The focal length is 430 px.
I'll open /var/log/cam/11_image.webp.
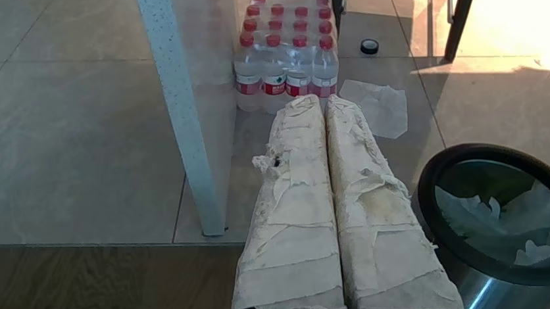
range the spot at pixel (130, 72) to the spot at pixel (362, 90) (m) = 0.672
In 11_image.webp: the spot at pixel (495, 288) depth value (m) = 0.481
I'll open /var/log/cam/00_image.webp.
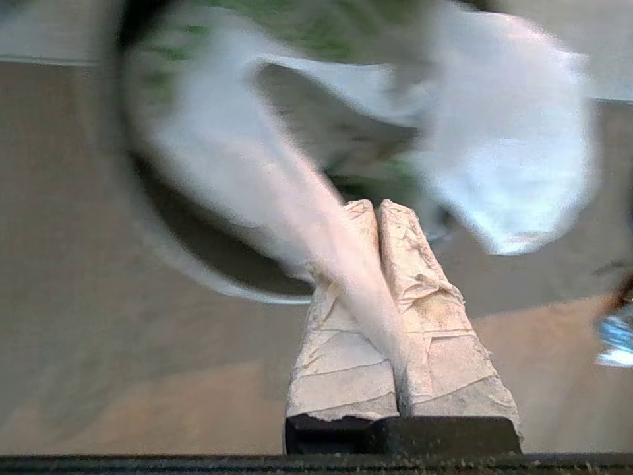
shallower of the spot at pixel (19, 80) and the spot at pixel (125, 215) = spot at pixel (19, 80)
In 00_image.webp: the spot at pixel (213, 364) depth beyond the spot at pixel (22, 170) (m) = 0.155
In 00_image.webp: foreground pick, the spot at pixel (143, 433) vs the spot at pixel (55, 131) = spot at pixel (55, 131)
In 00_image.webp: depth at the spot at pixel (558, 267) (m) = 0.676
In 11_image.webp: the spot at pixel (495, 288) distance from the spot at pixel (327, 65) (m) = 0.652
